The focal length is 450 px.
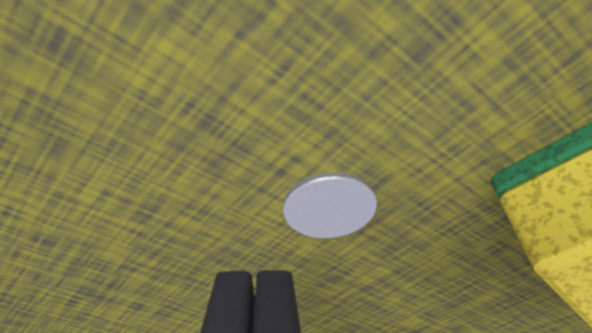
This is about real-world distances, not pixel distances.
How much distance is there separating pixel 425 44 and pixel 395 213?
5.4cm

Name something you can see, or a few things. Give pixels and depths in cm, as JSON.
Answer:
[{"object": "coin", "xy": [329, 204], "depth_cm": 12.2}]

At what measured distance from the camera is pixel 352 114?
0.103 m

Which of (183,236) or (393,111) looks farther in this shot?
(183,236)

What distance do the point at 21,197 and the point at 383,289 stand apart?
0.116 m

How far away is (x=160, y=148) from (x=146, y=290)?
0.066 metres

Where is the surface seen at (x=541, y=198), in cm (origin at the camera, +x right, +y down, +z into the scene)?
(5.8, 0.8, 10.6)

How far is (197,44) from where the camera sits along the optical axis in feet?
0.290

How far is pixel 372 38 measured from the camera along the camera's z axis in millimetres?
90

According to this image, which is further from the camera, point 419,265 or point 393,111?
point 419,265

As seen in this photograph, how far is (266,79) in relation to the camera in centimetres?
9.5

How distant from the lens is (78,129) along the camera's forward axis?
0.333ft

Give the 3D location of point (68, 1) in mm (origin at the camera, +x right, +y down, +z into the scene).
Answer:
(-41, -30, 81)

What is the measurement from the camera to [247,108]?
100mm

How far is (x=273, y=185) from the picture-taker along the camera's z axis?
0.118 meters

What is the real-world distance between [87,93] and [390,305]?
12.7 centimetres

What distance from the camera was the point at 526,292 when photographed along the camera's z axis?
0.167 meters
